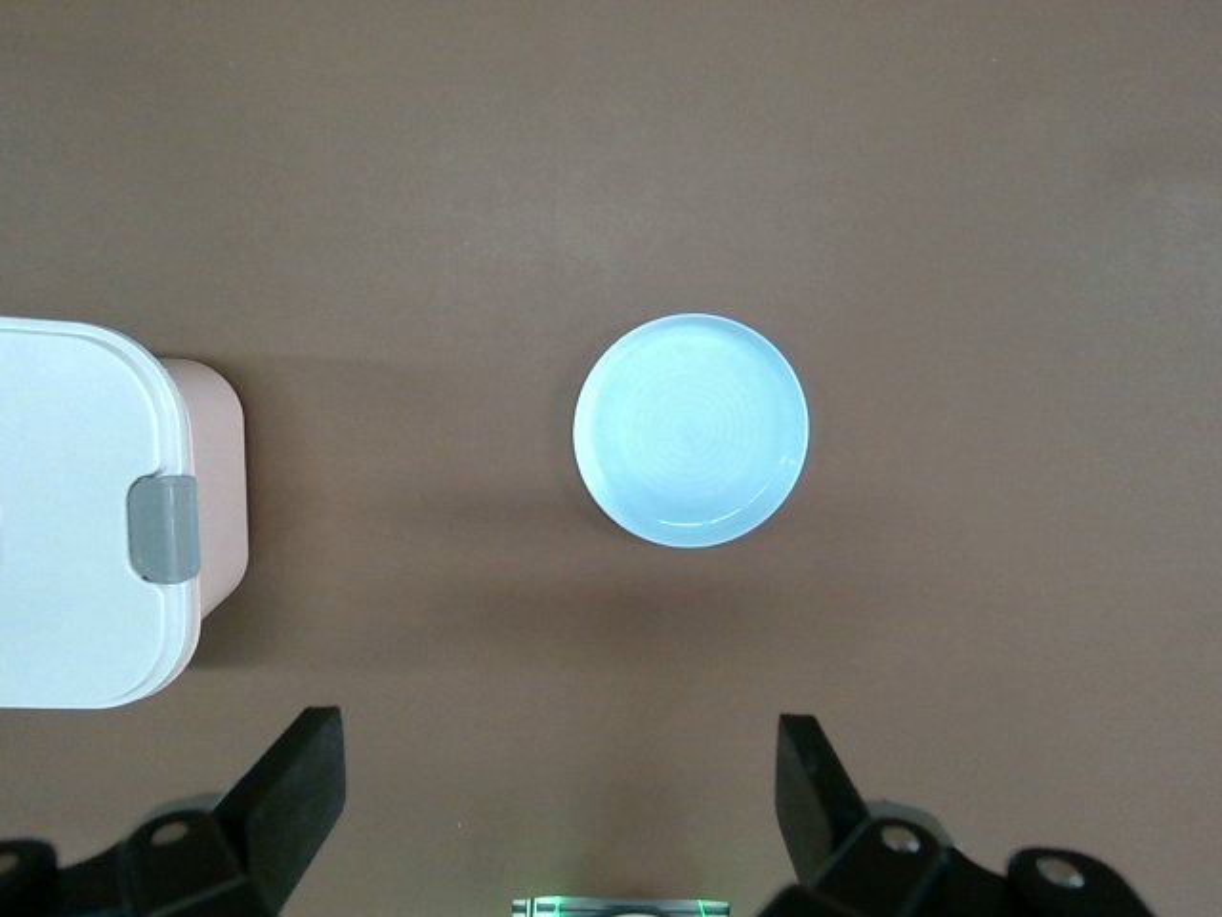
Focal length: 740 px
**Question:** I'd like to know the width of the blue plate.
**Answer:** Roughly 7.3 inches

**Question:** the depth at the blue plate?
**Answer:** Roughly 23.4 inches

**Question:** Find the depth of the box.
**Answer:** Roughly 17.1 inches

